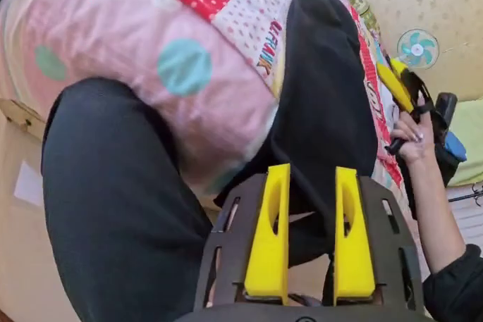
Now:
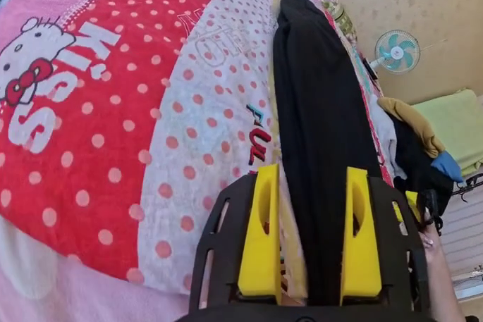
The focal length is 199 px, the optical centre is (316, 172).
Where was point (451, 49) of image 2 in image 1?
[473, 53]
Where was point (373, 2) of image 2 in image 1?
[396, 3]
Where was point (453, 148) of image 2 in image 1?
[470, 150]
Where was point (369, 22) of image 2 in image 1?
[393, 21]
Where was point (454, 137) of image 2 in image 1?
[473, 140]
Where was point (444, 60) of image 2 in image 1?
[466, 64]
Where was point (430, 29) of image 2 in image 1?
[451, 32]
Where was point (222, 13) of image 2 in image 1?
out of view
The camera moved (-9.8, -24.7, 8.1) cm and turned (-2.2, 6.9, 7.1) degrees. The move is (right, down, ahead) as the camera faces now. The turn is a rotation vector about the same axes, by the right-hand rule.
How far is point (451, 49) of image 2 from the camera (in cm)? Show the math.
Match in image 1: (473, 53)
Lens distortion: too large to triangulate
Estimated depth ≈ 162.4 cm
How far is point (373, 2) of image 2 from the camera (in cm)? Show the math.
Match in image 1: (396, 3)
Lens distortion: too large to triangulate
Estimated depth ≈ 123.4 cm
